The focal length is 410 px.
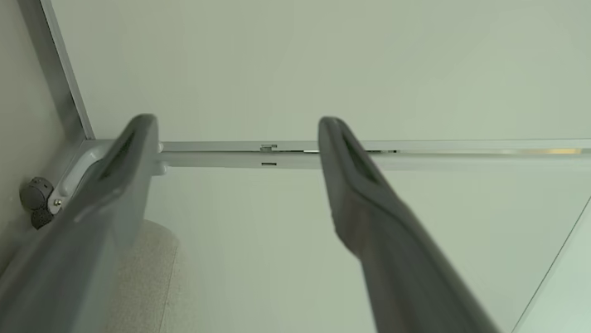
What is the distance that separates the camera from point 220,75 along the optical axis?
78.7 cm

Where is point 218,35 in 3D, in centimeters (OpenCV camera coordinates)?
(-14.0, -24.5, 72.9)

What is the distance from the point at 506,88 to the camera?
33.02 inches

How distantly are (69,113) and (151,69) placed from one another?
11.34 inches

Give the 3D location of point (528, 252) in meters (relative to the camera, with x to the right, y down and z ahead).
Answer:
(0.588, 0.211, 1.175)

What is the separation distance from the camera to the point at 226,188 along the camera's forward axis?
997 millimetres

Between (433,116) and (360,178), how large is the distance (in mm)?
839

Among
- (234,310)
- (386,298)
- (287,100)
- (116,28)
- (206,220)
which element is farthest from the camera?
(234,310)

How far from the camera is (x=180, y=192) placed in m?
1.004

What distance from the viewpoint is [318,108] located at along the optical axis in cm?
84.9

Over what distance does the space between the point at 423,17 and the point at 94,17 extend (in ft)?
1.971

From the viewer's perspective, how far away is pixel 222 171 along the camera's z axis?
962 millimetres

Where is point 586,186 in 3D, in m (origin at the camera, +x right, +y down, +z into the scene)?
(0.645, 0.039, 1.020)

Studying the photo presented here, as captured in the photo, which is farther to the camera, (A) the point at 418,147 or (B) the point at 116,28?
(A) the point at 418,147

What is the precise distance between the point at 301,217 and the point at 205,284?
41.2cm

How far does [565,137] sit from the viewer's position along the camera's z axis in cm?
92.9

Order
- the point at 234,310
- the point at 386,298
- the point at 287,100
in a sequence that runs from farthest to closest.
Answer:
the point at 234,310 → the point at 287,100 → the point at 386,298

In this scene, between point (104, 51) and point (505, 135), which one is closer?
point (104, 51)

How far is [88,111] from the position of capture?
83.0cm

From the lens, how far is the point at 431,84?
82.4 centimetres

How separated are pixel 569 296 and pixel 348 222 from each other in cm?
146.9

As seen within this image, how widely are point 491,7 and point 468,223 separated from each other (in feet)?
1.839

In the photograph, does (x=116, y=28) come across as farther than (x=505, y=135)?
No
